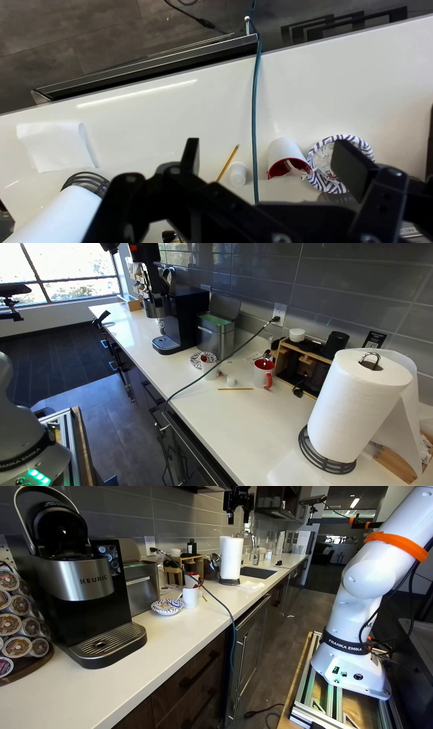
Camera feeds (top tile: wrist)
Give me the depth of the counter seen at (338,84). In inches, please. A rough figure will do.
21
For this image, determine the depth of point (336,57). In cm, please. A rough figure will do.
51
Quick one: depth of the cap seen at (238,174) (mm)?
581
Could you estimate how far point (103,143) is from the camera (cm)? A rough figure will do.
65
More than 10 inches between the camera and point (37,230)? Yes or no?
yes
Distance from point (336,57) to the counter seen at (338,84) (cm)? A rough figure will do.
6
